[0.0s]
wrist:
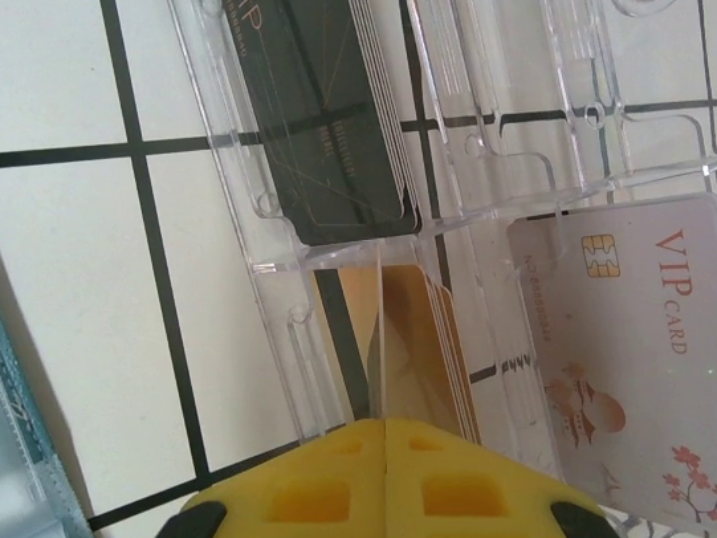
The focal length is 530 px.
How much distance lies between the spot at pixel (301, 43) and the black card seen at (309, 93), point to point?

1.3 cm

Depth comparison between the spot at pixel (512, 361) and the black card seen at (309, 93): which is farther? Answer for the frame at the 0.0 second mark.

the spot at pixel (512, 361)

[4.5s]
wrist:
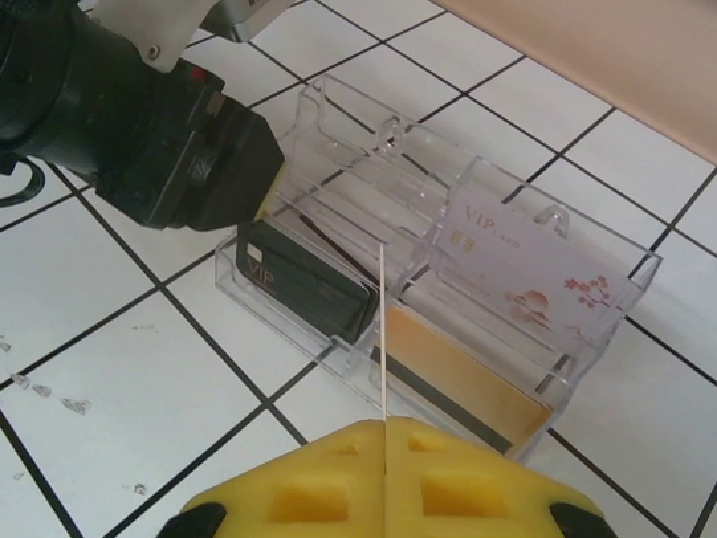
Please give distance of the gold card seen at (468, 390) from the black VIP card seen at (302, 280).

10.2 cm

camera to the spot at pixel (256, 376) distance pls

28.7 cm

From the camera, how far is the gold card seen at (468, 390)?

26.8 cm

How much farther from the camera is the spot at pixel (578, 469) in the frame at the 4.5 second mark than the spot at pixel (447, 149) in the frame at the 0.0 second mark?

7.4 cm

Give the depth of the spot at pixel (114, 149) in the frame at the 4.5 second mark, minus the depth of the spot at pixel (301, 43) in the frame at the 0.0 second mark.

6.6 cm

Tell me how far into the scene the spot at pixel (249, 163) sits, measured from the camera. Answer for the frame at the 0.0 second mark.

16.3 cm

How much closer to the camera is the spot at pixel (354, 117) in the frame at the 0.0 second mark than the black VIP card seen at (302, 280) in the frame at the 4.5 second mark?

14.8 cm

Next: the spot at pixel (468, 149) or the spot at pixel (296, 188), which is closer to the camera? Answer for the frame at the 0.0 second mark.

the spot at pixel (296, 188)

